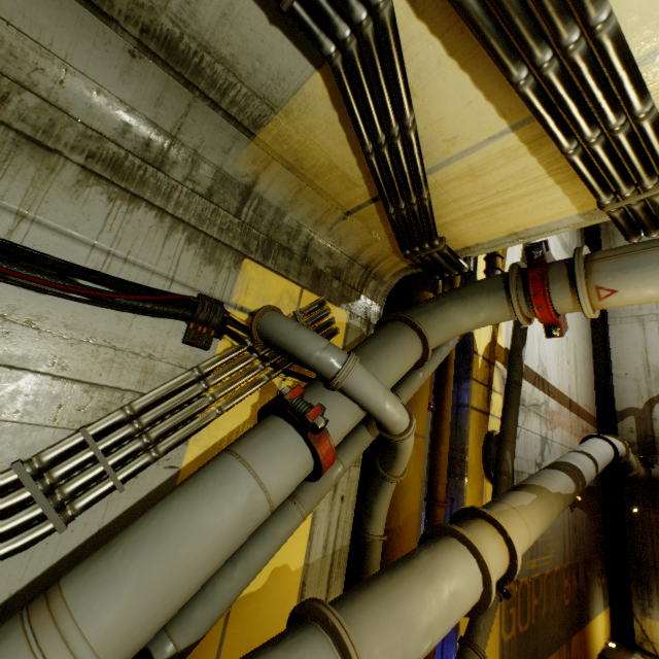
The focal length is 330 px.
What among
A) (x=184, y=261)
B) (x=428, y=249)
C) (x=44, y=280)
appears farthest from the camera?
(x=428, y=249)

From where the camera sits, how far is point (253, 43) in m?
1.89

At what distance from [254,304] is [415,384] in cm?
196

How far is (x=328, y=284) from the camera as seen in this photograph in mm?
3490

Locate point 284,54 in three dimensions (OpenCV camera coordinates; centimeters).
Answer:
(-26, -160, 191)

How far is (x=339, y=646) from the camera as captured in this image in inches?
66.2

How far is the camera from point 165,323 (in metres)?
2.36

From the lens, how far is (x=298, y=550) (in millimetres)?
2881

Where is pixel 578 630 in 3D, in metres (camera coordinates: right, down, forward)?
(5.77, 6.99, 7.64)

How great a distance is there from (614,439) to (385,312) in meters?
6.79

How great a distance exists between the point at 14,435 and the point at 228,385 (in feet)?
3.93

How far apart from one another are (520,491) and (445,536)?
5.25 ft

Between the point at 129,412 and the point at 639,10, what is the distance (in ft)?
11.0

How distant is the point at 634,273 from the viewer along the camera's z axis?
8.30 feet

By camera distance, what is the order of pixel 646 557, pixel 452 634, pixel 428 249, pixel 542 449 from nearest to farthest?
pixel 428 249
pixel 452 634
pixel 542 449
pixel 646 557

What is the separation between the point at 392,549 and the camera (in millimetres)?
3404

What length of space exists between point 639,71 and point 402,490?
12.0ft

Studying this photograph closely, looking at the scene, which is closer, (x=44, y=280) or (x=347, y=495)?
(x=44, y=280)

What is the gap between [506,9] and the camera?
4.71 feet

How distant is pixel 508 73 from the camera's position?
5.46 feet

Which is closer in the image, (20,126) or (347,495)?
(20,126)

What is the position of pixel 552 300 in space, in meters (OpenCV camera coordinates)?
(2.00, -0.26, 2.96)

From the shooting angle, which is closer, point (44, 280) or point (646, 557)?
point (44, 280)
